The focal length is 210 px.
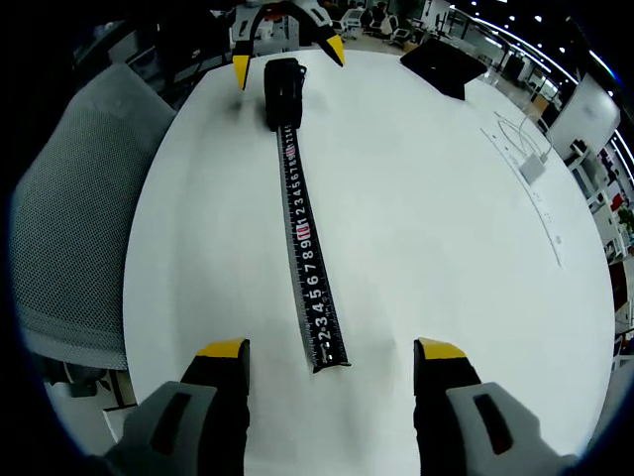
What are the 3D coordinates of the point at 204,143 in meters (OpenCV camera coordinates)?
(-0.161, -0.134, 0.226)

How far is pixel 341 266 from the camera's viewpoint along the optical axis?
163mm

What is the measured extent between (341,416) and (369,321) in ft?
0.256

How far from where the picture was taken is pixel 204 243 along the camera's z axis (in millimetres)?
167

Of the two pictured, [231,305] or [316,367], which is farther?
[231,305]

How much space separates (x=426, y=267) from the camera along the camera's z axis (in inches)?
6.49

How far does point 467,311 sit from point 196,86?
25.76 inches

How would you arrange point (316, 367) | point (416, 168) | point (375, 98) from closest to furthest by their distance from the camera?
point (316, 367) < point (416, 168) < point (375, 98)

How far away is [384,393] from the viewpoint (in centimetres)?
12.3

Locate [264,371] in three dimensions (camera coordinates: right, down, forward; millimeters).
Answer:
(-44, 93, 128)

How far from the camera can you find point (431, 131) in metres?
0.249

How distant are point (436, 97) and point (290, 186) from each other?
1.264 feet

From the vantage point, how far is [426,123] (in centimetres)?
25.8

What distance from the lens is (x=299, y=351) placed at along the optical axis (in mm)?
136

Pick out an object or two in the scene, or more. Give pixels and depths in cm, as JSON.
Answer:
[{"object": "blade", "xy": [302, 239], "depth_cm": 15.9}, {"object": "case", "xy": [284, 91], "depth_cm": 18.6}]

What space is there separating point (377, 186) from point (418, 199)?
4.3cm

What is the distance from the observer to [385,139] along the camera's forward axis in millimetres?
231

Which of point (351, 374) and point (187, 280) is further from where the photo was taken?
point (187, 280)
